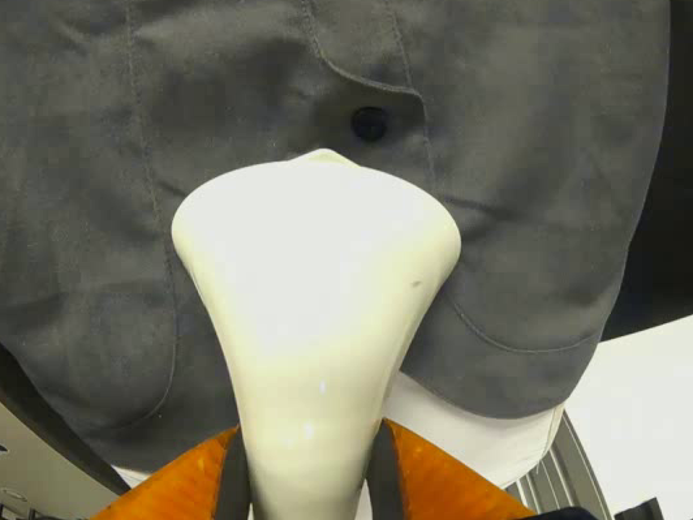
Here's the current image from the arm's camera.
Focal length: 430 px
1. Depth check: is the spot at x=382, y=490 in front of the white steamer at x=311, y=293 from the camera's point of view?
yes
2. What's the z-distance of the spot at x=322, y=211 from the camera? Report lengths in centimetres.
About 14.8 centimetres from the camera.
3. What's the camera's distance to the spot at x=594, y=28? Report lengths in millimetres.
The spot at x=594, y=28 sits about 149 millimetres away.
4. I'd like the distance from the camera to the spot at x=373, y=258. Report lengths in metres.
Close to 0.143 metres.
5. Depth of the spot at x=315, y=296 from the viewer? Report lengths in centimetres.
Close to 13.3 centimetres.
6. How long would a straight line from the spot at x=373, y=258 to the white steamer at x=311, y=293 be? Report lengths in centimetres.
Approximately 2.5 centimetres.
